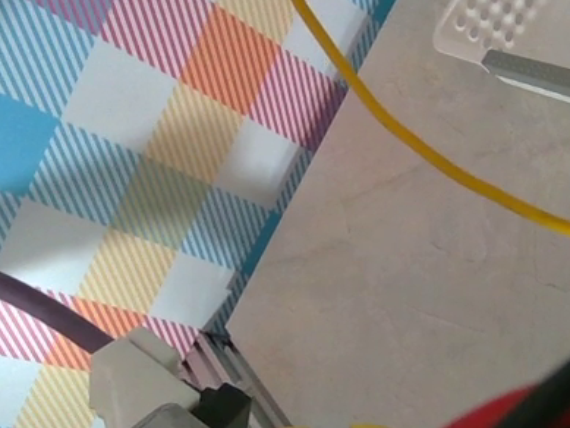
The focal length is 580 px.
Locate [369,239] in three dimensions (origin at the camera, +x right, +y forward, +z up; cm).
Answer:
(7.9, 53.1, -2.4)

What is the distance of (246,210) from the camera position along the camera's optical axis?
2.306ft

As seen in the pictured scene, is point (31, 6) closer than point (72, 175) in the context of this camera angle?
Yes

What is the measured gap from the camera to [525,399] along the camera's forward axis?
5.8cm

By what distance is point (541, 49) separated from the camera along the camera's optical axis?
1.443 feet

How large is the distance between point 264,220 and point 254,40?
0.697ft

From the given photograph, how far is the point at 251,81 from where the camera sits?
2.145ft

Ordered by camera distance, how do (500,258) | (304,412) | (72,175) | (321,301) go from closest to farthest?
1. (500,258)
2. (304,412)
3. (321,301)
4. (72,175)

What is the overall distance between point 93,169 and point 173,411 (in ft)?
1.728

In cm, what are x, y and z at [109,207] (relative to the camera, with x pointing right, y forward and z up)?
(-18.7, 63.0, 0.6)

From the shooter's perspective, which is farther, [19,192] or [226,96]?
[226,96]

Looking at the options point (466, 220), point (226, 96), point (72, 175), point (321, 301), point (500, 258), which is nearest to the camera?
point (500, 258)

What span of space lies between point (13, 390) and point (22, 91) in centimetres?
32.8

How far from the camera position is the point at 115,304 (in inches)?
26.30

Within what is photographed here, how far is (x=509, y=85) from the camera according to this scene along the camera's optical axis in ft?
1.511

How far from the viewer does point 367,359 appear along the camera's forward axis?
48.1 cm

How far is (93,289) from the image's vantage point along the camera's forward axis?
2.137 feet

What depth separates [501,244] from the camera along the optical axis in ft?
1.352

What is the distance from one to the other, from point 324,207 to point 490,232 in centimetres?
21.6

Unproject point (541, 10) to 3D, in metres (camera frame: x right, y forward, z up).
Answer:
(0.203, 0.448, 0.160)

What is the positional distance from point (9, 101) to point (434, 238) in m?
0.411

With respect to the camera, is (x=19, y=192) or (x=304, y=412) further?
(x=19, y=192)

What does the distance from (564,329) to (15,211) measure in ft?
1.680
